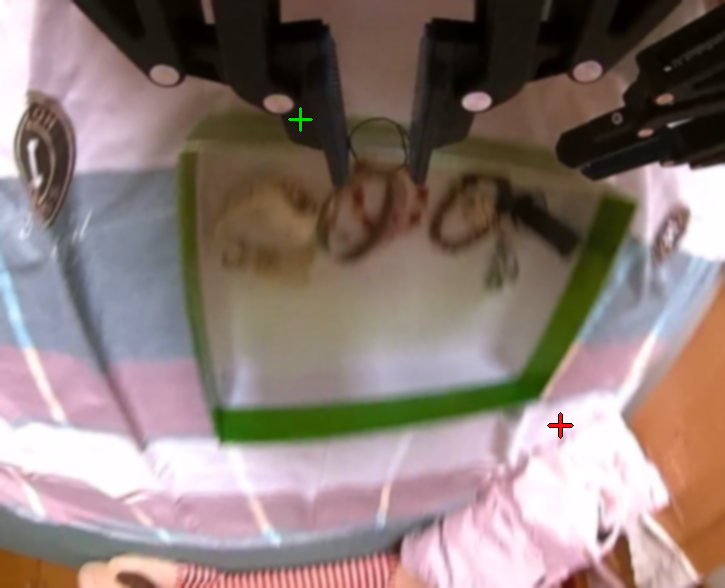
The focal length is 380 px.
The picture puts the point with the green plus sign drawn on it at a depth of 0.084 meters.
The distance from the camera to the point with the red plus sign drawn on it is 0.559 meters.
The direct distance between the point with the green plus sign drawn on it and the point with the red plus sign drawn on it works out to 0.655 meters.
